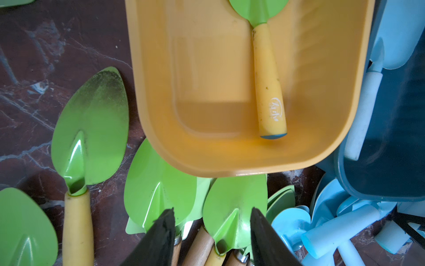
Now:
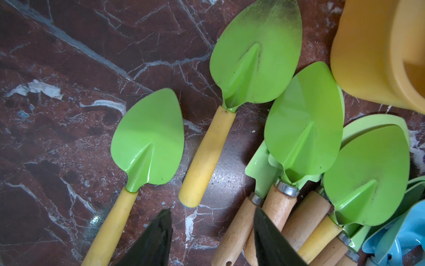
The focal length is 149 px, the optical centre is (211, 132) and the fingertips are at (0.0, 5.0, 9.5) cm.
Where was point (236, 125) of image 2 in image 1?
[110, 190]
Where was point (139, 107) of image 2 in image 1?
out of view
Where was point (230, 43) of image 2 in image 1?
[61, 132]
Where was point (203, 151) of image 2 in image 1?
[65, 236]
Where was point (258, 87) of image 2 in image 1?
[92, 170]
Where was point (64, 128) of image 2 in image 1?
out of view
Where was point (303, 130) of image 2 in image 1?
[153, 191]
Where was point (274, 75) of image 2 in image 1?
[105, 155]
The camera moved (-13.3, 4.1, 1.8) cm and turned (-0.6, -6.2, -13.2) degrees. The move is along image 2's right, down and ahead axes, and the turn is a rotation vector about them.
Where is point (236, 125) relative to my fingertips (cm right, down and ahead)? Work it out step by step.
Match in image 1: (110, 190)
Lens distortion: small
With the camera's turn undone = (110, 190) rotated by (0.6, 6.2, 13.2) degrees = (123, 163)
Disparity in x = 123 - 236 = -113 px
Pixels from centre = 123 - 211 = -88 px
Depth = (focal length * move right - pixels from centre * move ahead) / disparity = (149 * (-13.3) - (-88) * 1.8) / (-113) = (-1981.7 - (-158.4)) / (-113) = -1823.3 / (-113) = 16.1 cm
Right of the camera = (x - centre x) * depth / focal length = (236 - 211) * 16.1 / 149 = 2.7 cm
Down from the camera = (y - centre y) * depth / focal length = (125 - 132) * 16.1 / 149 = -0.8 cm
Offset = (right, down, depth) - fingertips = (2.7, -0.8, 16.1) - (0.0, 5.0, 9.5) = (2.7, -5.8, 6.6) cm
If I closed now, would that point be between the fingertips? no
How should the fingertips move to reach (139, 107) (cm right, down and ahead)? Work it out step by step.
Match in image 1: out of view, so can't triangulate
Estimated depth: about 14.7 cm
Right of the camera: about -7.1 cm
Down from the camera: about -2.3 cm
Offset = (right, down, depth) - fingertips = (-7.1, -2.3, 14.7) - (0.0, 5.0, 9.5) = (-7.1, -7.3, 5.2) cm
If I closed now, would that point be between the fingertips? no
